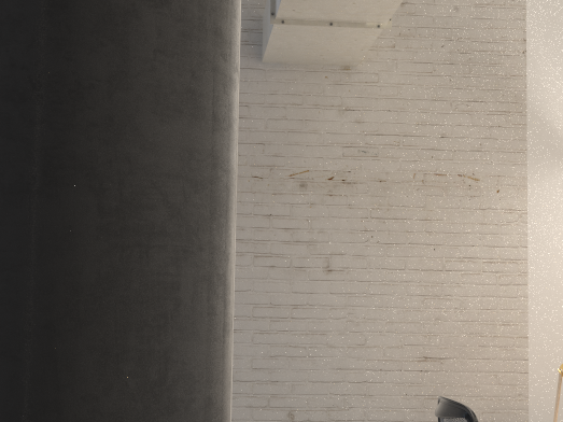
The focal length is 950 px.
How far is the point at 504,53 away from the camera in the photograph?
603 centimetres

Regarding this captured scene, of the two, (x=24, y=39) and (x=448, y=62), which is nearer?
(x=24, y=39)

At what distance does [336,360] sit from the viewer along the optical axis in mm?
5718

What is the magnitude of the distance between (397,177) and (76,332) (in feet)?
15.8

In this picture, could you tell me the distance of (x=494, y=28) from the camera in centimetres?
604

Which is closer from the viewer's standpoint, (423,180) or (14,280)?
(14,280)

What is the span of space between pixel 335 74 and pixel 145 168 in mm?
4758

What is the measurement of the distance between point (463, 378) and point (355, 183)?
4.42 ft

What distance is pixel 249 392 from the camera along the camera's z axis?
5.65 meters

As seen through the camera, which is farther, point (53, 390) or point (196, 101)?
point (196, 101)

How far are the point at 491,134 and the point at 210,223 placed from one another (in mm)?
4875

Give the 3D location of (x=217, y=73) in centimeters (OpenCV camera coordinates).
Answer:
(-9, -19, 136)

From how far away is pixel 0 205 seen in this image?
1.18 metres

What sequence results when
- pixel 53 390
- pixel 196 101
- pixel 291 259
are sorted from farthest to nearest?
1. pixel 291 259
2. pixel 196 101
3. pixel 53 390

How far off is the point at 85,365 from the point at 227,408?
27cm

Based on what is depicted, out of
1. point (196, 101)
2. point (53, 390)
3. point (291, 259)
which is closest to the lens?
point (53, 390)

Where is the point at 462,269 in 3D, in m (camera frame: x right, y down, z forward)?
(1.10, 0.36, 5.85)

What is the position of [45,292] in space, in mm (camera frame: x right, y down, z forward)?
(-292, 101, 1175)

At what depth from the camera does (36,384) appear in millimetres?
1162

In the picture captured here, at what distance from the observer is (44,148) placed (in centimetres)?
119

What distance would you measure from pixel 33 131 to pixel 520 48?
5.26 metres

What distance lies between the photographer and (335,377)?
225 inches

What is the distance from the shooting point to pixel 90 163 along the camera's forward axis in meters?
1.20
